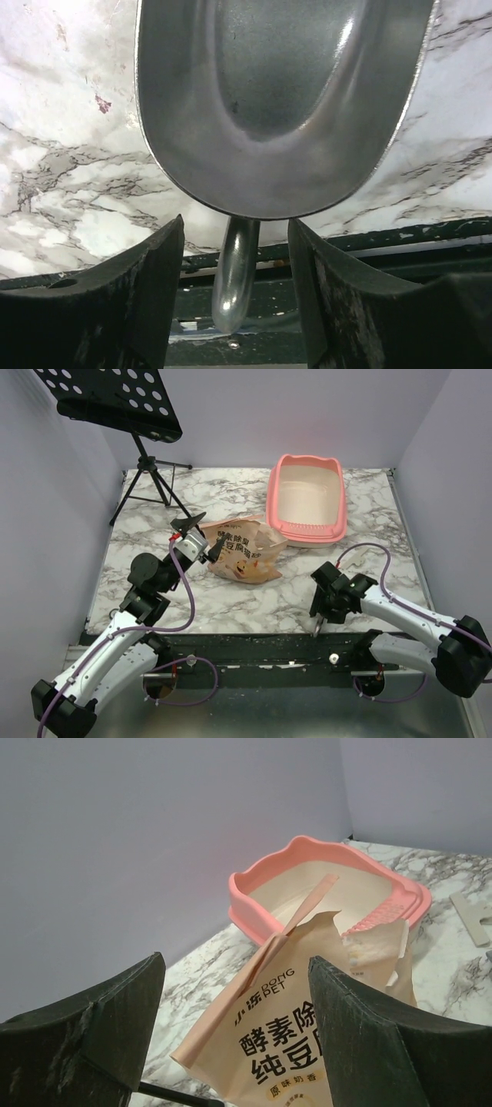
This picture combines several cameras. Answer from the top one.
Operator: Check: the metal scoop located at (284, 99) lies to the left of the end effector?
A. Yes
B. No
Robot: B. No
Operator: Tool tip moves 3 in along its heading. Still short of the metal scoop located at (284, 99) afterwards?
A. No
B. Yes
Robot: A. No
